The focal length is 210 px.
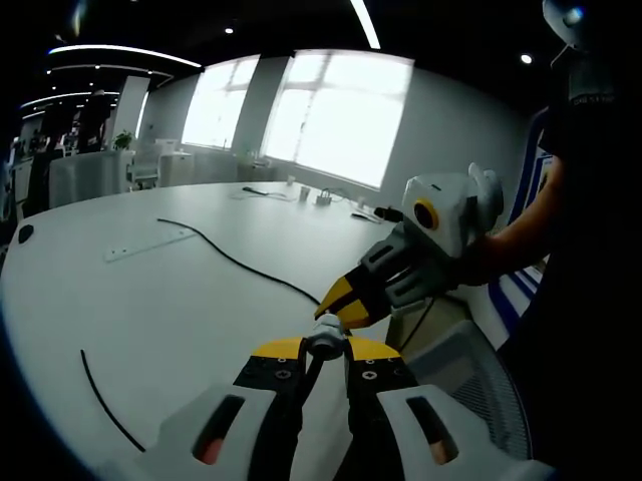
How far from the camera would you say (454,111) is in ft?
5.923

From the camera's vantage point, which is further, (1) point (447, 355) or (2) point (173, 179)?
(2) point (173, 179)

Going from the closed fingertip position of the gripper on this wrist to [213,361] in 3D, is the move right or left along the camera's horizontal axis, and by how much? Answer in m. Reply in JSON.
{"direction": "left", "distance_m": 0.163}

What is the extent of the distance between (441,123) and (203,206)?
2520 mm

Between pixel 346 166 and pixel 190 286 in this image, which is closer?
pixel 190 286

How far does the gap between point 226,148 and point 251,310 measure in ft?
12.191

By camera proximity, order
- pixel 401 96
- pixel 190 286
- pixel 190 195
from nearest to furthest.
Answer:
pixel 190 286, pixel 190 195, pixel 401 96

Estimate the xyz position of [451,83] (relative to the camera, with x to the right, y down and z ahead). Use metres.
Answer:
(1.576, -1.973, 1.707)

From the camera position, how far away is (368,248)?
890 mm

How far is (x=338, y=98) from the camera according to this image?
7.721 feet

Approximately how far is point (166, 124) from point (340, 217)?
5888mm

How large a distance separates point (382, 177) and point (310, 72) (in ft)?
6.458

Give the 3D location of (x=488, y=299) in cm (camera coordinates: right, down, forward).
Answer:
(166.2, 57.5, 163.3)

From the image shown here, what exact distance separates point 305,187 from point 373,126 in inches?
55.67

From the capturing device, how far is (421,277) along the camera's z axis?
0.177 m

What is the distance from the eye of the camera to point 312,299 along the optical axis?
451 millimetres

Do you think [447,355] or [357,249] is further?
[357,249]

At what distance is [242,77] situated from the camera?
9.291 feet

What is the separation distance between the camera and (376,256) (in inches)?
8.39

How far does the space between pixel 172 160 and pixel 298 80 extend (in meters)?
2.376

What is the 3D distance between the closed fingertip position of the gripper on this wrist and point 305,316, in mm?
296

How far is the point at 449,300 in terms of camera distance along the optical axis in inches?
92.43

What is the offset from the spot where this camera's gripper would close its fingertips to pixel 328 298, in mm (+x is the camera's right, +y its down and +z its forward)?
(0, -4, 89)

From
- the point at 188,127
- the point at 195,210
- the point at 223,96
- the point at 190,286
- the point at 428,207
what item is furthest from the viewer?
the point at 188,127

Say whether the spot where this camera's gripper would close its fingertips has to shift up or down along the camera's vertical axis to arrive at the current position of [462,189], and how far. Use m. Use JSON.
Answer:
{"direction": "up", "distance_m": 0.099}

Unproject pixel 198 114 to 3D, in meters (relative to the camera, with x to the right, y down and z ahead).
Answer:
(-2.757, -2.792, 3.390)

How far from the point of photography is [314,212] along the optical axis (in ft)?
3.911
